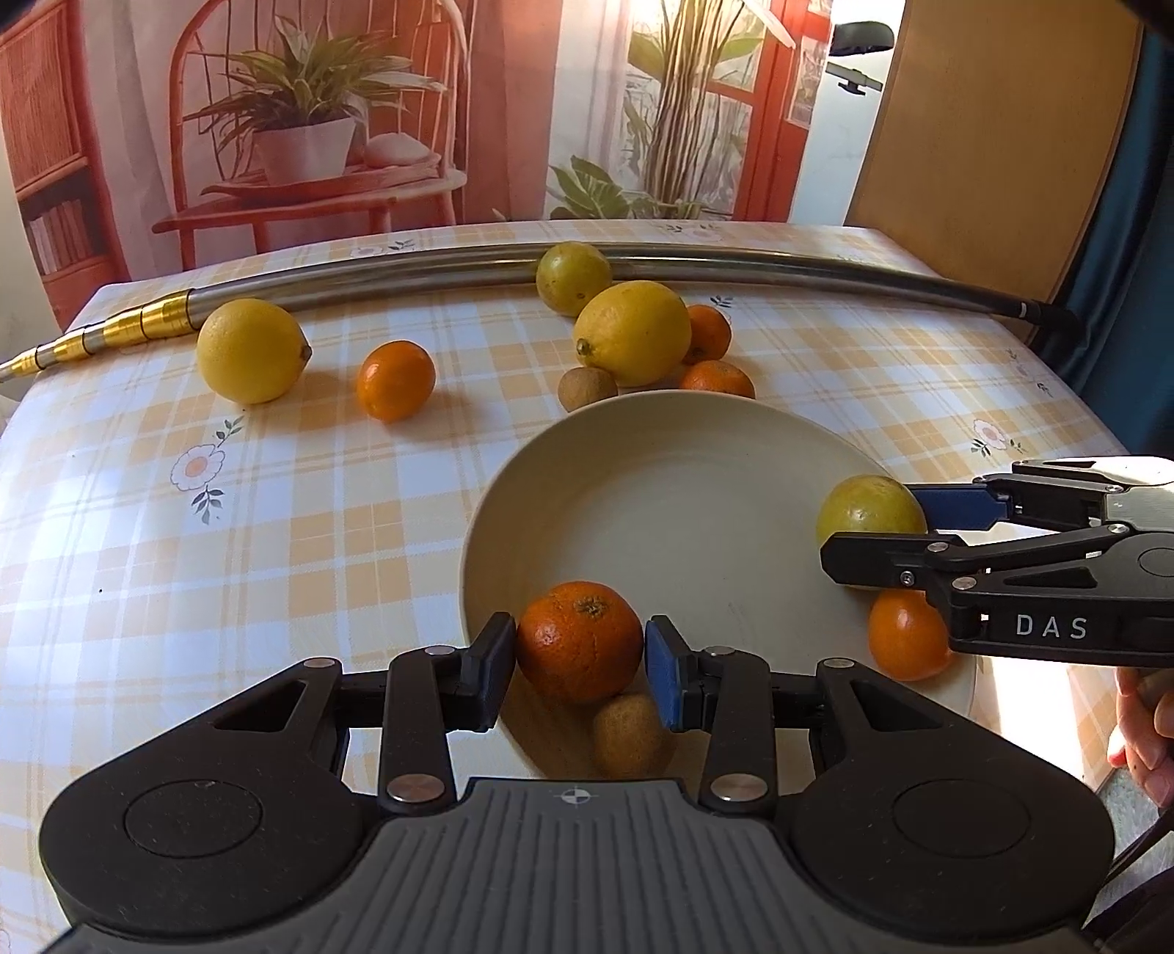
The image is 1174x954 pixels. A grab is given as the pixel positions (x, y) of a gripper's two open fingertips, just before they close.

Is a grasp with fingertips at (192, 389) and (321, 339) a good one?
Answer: Yes

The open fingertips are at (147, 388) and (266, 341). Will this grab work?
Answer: No

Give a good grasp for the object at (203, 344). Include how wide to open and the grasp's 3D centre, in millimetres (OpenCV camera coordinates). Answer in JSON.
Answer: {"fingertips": [[194, 390], [315, 335]], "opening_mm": 72, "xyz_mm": [-168, -70, 245]}

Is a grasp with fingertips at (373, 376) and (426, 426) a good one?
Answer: Yes

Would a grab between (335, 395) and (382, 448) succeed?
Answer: No

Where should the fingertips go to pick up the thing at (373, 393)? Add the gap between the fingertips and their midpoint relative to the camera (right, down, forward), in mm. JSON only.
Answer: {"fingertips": [[349, 420], [442, 378]], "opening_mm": 52, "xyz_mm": [-88, -48, 256]}

